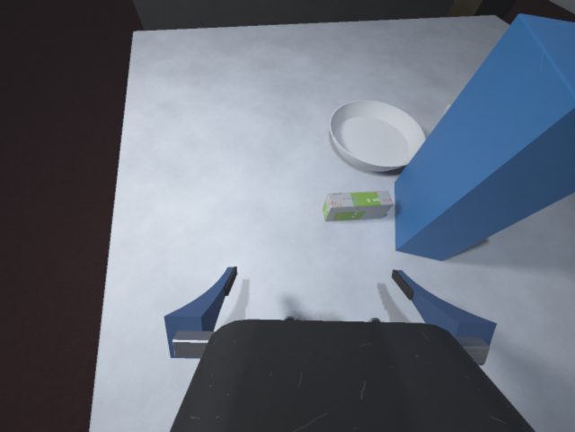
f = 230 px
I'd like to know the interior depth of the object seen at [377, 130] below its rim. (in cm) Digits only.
1.7
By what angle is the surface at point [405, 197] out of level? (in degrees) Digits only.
90
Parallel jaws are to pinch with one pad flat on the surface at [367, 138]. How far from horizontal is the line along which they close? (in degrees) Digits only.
90
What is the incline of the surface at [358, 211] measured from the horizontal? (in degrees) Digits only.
89
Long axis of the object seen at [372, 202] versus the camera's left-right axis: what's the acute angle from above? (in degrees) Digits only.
6
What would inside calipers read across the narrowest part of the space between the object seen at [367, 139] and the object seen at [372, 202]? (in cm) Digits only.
3.6
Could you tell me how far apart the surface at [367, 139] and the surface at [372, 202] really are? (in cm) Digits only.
11.4
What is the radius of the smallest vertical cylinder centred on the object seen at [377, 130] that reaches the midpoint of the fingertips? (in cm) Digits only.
20.2
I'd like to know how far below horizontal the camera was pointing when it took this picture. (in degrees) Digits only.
60
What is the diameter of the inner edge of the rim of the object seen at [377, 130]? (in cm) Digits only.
11.2
